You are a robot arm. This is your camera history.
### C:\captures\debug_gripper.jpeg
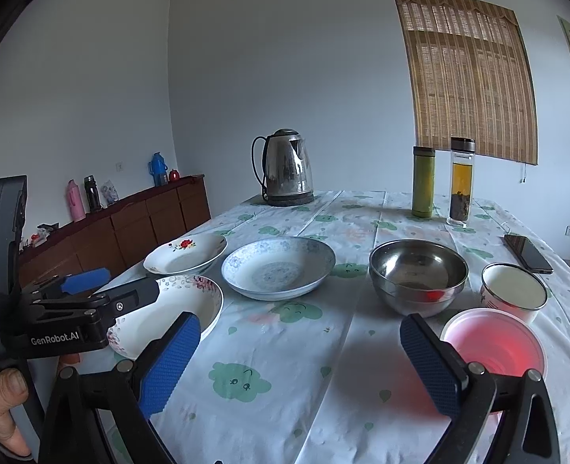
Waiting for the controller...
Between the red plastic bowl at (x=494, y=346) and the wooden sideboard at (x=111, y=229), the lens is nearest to the red plastic bowl.
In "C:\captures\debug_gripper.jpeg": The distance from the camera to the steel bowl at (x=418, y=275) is 28cm.
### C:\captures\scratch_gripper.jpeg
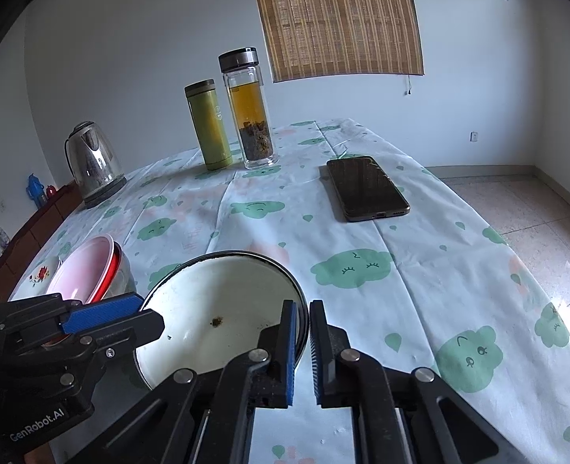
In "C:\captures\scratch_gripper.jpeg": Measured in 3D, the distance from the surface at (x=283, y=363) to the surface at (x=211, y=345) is 10cm.
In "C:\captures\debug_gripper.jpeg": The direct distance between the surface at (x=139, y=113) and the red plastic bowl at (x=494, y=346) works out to 301cm.
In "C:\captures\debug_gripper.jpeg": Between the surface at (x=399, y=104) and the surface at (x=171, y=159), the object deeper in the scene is the surface at (x=171, y=159).
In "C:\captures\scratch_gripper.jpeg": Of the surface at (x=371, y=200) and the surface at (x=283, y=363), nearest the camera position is the surface at (x=283, y=363).
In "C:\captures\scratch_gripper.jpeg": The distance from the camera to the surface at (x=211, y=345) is 15cm.
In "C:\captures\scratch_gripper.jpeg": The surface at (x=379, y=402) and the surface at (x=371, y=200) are 24cm apart.
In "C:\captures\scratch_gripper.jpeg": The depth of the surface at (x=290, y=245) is 23cm.
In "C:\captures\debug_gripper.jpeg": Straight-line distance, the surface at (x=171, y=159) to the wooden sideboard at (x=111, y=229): 130cm.
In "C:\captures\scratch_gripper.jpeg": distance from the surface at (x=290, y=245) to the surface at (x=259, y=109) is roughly 27cm
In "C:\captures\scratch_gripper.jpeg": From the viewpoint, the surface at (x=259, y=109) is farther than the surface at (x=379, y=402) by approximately 32cm.
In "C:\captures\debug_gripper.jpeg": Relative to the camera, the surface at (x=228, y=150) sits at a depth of 231cm.
